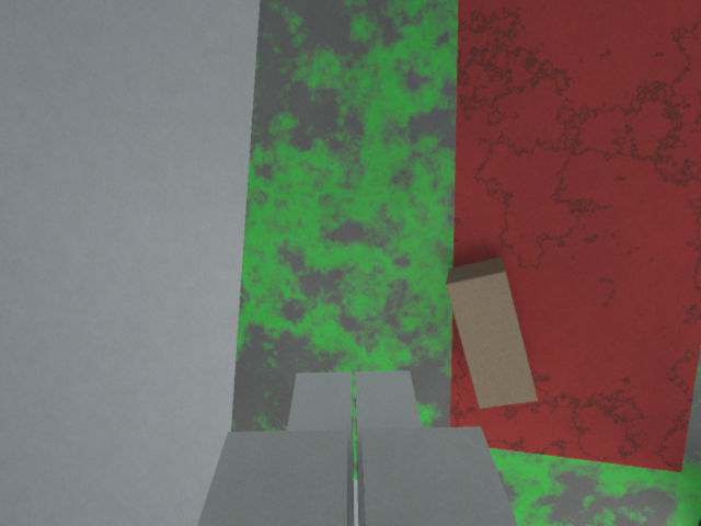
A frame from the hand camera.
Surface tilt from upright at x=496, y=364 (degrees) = 90
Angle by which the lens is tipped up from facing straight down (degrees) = 20
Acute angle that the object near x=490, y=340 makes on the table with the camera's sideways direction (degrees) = 73
